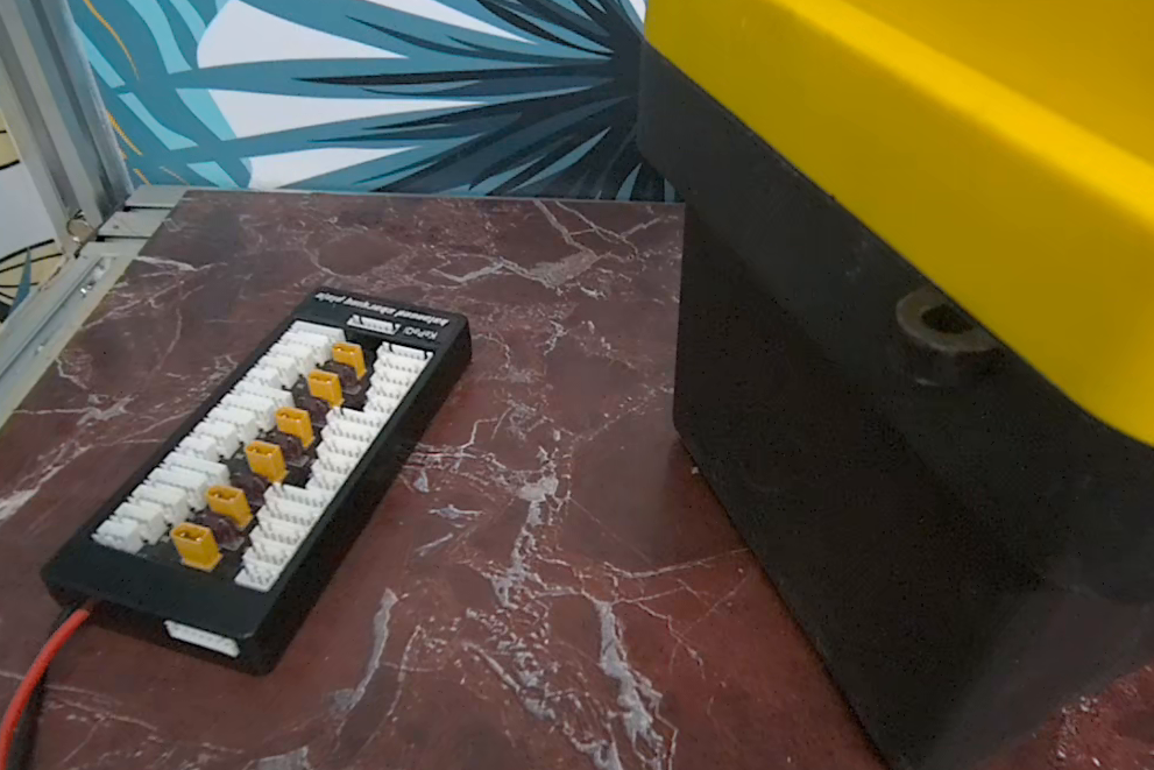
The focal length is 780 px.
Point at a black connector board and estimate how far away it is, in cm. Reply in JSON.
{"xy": [218, 542], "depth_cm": 22.8}
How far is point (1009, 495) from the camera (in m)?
0.119
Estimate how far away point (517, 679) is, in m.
0.218
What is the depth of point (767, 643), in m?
0.230
